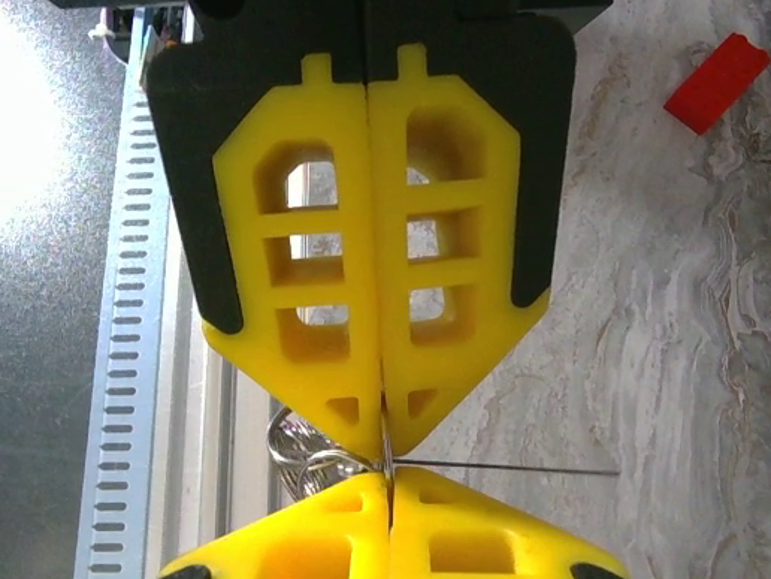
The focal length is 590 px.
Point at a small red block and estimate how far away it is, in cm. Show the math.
Location: (711, 90)
Edge pixels: (681, 120), (754, 47)
Size in the image = sqrt((754 - 681)^2 + (120 - 47)^2) = 103 px
Physical size: about 6.5 cm
Depth = focal length * physical size / size in the image = 590 * 6.5 / 103 = 37.2 cm
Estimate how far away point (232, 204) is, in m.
0.075
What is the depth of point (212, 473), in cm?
33.9
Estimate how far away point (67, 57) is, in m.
0.417
